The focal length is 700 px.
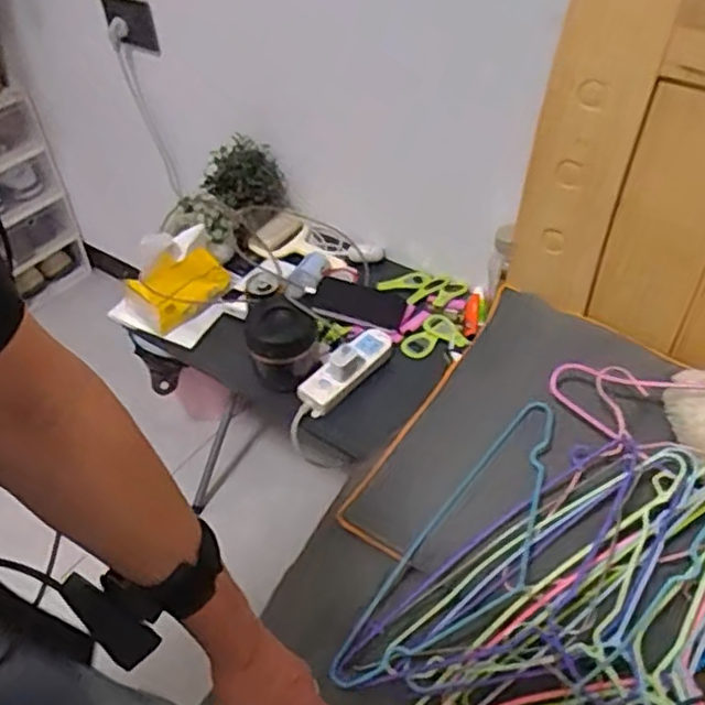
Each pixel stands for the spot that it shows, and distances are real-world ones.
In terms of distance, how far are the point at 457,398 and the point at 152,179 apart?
974 mm

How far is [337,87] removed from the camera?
1237 millimetres

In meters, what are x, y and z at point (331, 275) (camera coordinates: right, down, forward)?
(-0.037, -0.131, 1.202)

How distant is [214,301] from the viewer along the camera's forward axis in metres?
1.183

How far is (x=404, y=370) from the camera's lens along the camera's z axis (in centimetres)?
107.3

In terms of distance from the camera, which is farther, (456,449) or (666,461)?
(456,449)

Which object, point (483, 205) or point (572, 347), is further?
point (483, 205)

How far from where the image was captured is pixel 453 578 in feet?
2.597

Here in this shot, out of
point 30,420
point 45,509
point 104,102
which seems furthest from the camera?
point 104,102

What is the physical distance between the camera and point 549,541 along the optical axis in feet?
2.503

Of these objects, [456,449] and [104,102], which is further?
[104,102]

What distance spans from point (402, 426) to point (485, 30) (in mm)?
564

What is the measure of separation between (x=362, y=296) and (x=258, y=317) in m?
0.205

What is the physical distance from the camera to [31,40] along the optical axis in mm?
1610

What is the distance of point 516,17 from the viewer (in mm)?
904

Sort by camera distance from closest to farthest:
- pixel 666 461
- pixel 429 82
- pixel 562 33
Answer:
1. pixel 666 461
2. pixel 562 33
3. pixel 429 82

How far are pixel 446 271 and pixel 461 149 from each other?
0.204 metres

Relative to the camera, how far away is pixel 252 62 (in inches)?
51.23

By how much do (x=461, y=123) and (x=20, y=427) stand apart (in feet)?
2.903

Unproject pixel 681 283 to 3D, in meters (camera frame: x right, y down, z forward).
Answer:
(0.393, -0.082, 0.838)

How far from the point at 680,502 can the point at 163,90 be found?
1.219 meters

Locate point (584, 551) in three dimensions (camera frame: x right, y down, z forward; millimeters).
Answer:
(249, 213, 751)

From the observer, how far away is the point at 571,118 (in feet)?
2.754
